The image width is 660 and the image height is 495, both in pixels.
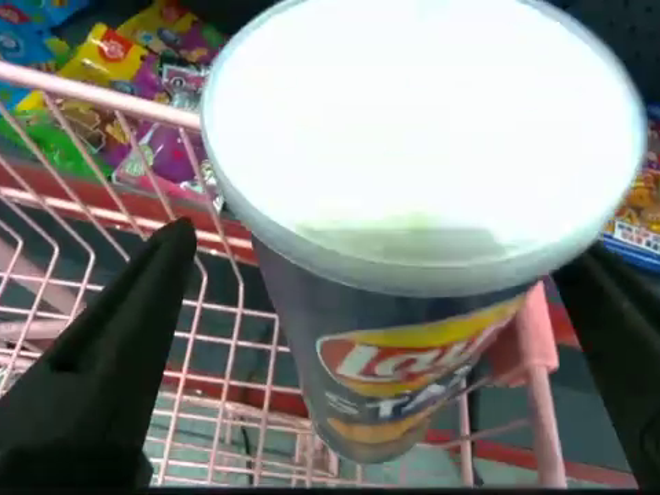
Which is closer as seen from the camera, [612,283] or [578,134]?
[578,134]

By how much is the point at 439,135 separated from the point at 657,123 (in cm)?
56.9

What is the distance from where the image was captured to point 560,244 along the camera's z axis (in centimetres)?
6.2

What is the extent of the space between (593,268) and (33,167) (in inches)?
17.26

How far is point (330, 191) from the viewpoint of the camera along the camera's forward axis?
0.214ft

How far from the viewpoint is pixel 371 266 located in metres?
0.062

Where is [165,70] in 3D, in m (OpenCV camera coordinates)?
(-0.165, -0.178, 0.454)

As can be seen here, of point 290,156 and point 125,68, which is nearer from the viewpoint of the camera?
point 290,156

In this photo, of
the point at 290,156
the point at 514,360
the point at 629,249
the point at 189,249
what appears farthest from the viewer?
the point at 629,249

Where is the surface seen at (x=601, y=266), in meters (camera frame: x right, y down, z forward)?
(0.064, 0.004, 0.102)

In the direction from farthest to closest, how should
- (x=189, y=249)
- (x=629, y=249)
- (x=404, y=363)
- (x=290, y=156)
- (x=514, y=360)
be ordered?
(x=629, y=249)
(x=514, y=360)
(x=189, y=249)
(x=404, y=363)
(x=290, y=156)

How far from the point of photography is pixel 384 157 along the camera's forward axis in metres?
0.067

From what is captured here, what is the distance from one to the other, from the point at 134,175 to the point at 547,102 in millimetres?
395

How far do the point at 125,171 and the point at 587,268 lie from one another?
15.63 inches

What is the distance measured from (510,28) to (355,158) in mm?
39

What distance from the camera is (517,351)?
0.156 metres

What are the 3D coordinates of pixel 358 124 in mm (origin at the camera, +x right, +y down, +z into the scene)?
(5, -19, 70)

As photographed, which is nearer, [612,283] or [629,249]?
[612,283]

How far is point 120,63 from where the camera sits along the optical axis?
0.458 meters

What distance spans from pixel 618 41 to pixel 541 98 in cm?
52.2

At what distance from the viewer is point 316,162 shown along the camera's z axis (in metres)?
0.067

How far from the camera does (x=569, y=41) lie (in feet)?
0.251

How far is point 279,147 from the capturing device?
0.069 meters
